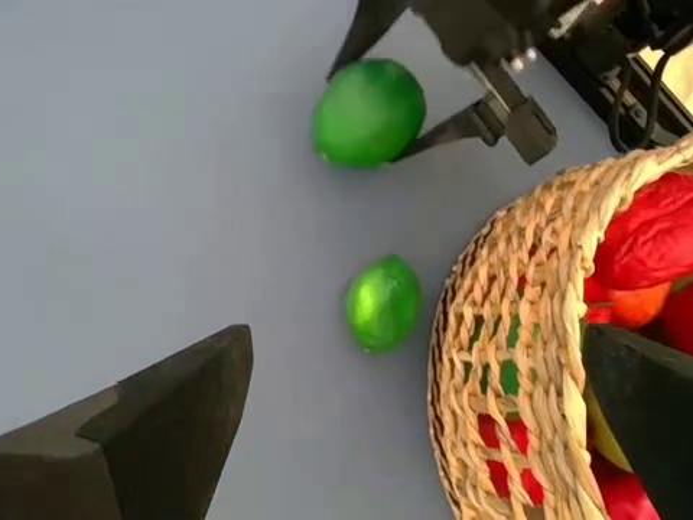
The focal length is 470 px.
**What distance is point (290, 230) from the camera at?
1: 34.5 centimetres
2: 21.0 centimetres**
1

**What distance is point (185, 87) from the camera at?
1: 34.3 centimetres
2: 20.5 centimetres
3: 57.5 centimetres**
1

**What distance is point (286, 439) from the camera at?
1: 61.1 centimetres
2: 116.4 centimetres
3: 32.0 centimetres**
3

